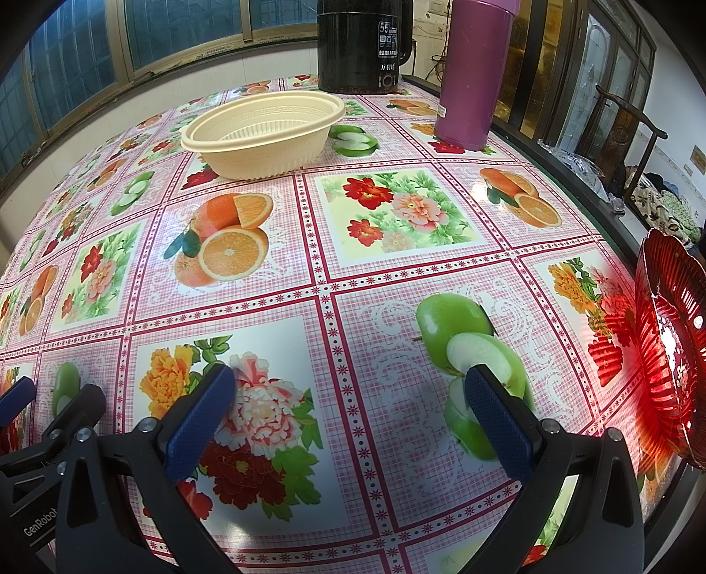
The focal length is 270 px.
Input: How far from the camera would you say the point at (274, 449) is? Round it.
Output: The point at (274, 449) sits about 9 cm away.
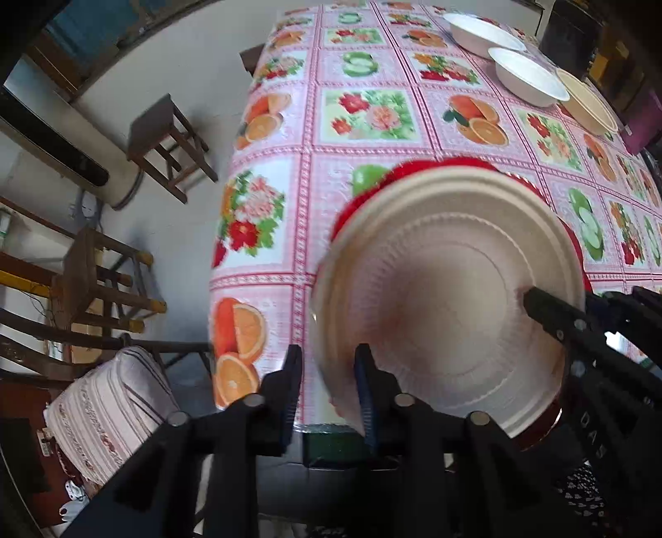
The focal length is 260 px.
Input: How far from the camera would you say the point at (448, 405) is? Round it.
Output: The point at (448, 405) sits about 13 cm away.
